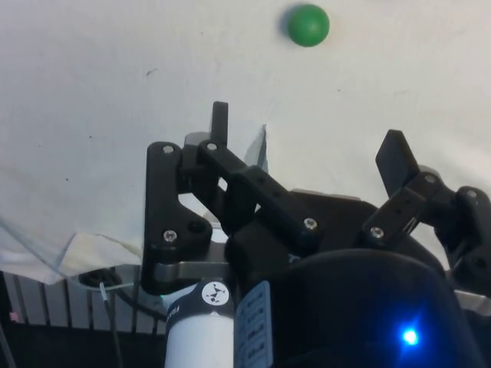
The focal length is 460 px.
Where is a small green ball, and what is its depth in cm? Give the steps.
Location: (309, 21)
Edge pixels: (288, 25), (329, 25)
Size in pixels = 329 − 288 = 41 px
Real size ≈ 4.2 cm
Distance from the camera = focal length × real size / size in pixels = 460 × 4.2 / 41 = 47.1 cm
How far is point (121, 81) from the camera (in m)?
0.554
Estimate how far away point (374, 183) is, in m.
0.665
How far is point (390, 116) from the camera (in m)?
0.593
